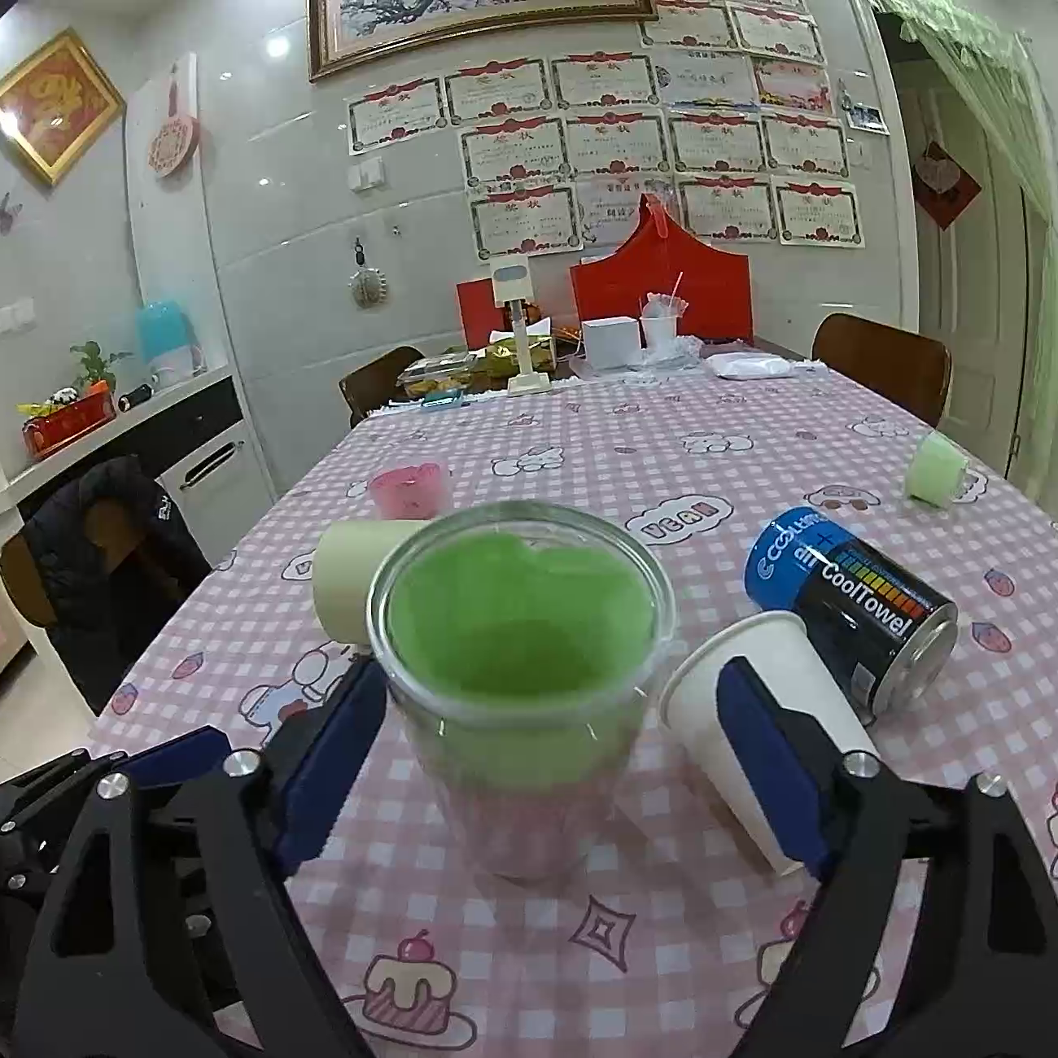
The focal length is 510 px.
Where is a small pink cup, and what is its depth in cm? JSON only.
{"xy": [410, 489], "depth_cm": 36.1}
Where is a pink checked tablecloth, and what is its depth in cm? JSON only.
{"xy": [715, 896], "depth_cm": 14.7}
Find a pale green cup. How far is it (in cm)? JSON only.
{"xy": [349, 579], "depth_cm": 26.7}
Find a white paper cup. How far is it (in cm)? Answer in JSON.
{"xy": [704, 706], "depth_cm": 17.5}
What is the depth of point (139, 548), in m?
0.847
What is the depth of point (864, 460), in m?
0.444
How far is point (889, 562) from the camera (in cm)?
20.4
